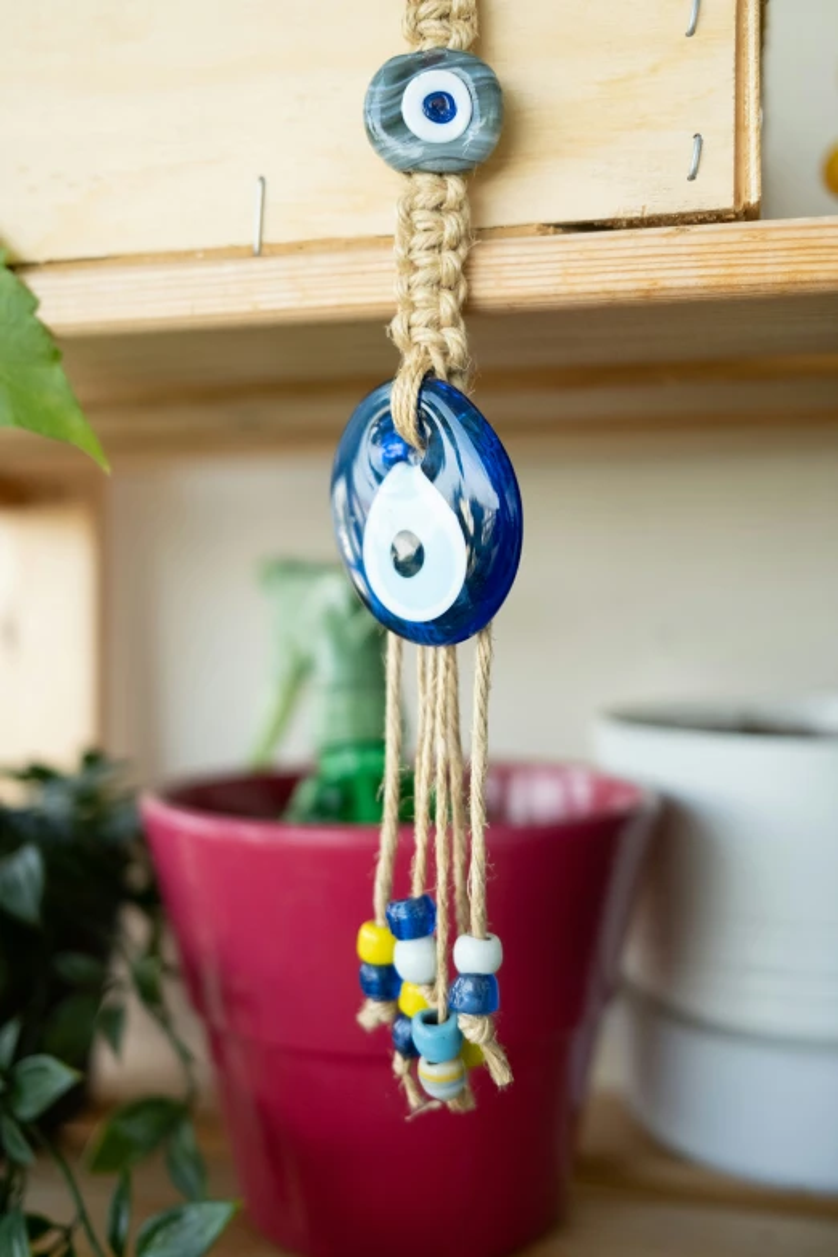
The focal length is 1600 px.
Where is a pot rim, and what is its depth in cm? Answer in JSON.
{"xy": [357, 832], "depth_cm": 46.7}
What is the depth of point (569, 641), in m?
0.689
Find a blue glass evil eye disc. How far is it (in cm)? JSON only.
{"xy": [426, 517], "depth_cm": 39.2}
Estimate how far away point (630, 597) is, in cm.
68.1
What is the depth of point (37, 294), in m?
0.444
